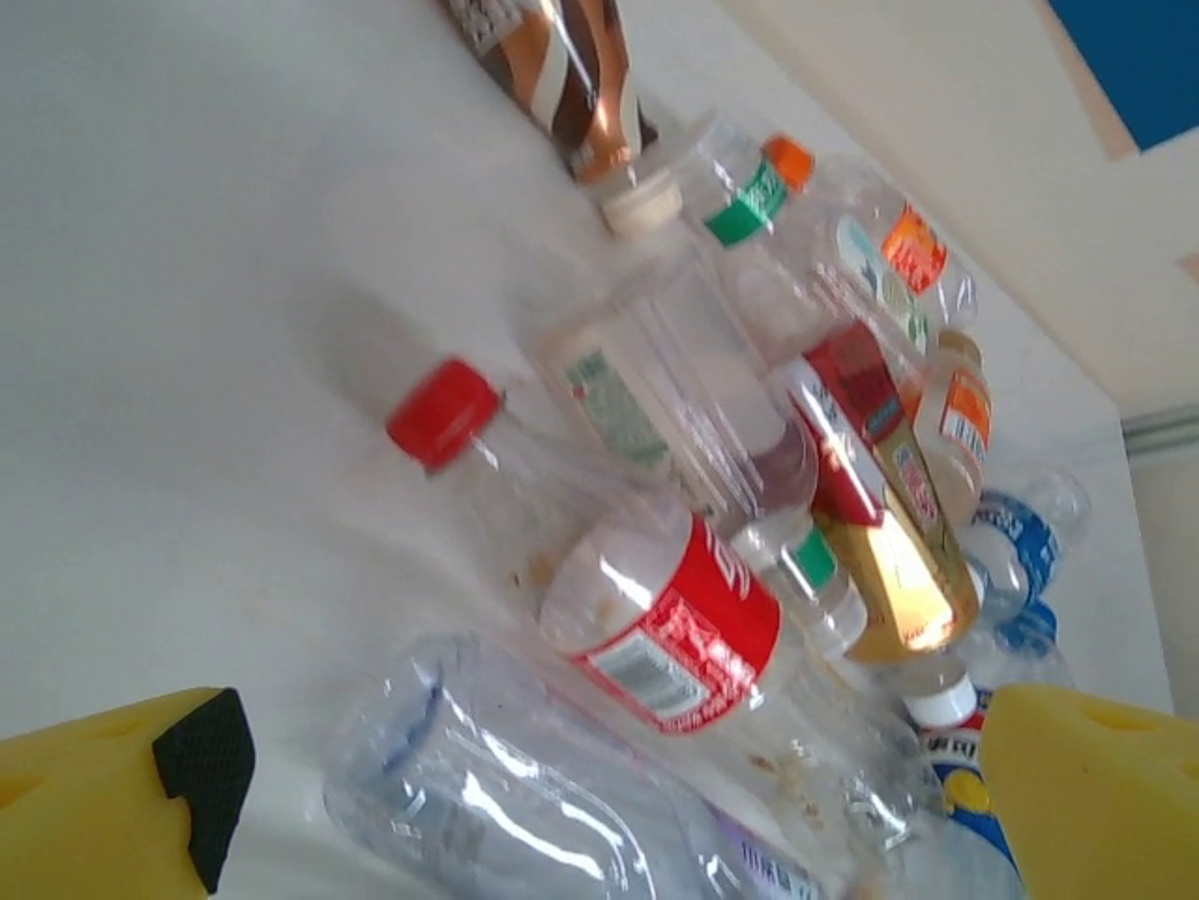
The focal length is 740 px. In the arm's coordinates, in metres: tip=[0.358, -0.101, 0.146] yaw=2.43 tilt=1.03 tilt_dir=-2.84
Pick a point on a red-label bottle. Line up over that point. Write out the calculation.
Red-label bottle: at (675, 621)
Where the gripper would land: (274, 729)
Gap right in the picture: about 0.084 m
Gap up in the picture: about 0.028 m
Picture right, in the arm's axes = (cos(yaw), sin(yaw)) = (cos(2.43), sin(2.43)) = (-0.757, 0.653)
Picture up, in the arm's axes = (-sin(yaw), cos(yaw)) = (-0.653, -0.757)
Move = gap right * picture right + gap up * picture up = 0.084 * (-0.757, 0.653) + 0.028 * (-0.653, -0.757) = (-0.082, 0.034) m
Target = tip + move = (0.358, -0.101) + (-0.082, 0.034) = (0.276, -0.067) m
Distance to move = sqrt((-0.082)^2 + 0.034^2) = 0.089 m
Already lined up (within 0.02 m)? 0.089 >= 0.02, so no
